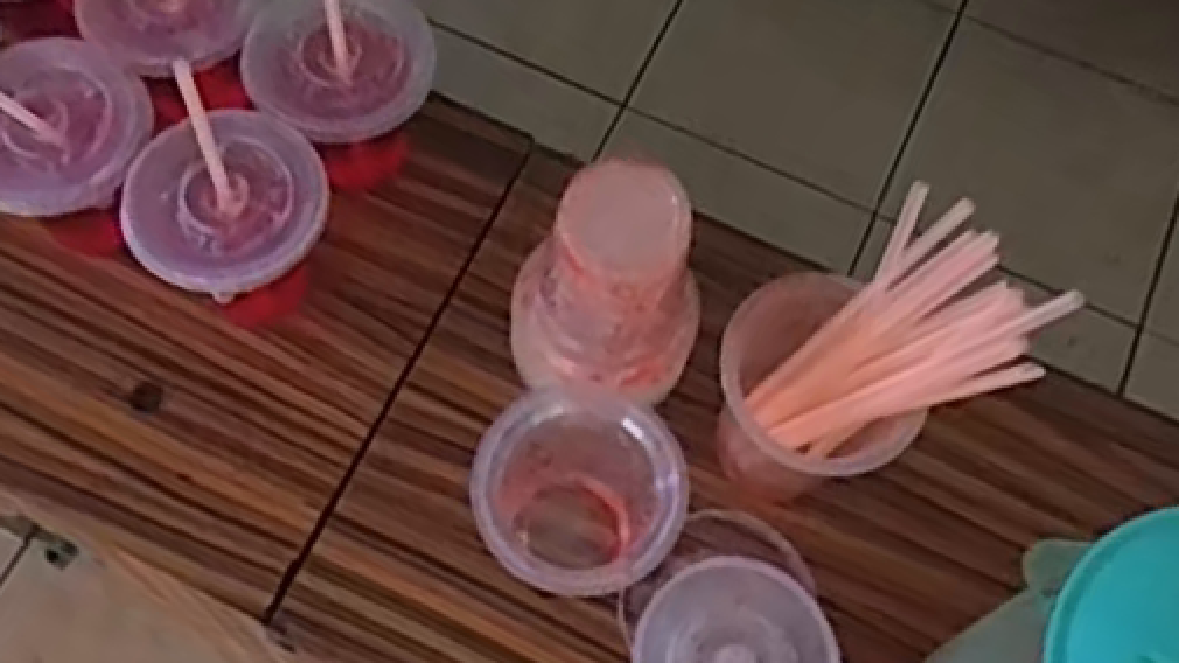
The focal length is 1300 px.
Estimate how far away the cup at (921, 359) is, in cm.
57.3
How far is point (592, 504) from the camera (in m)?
0.544
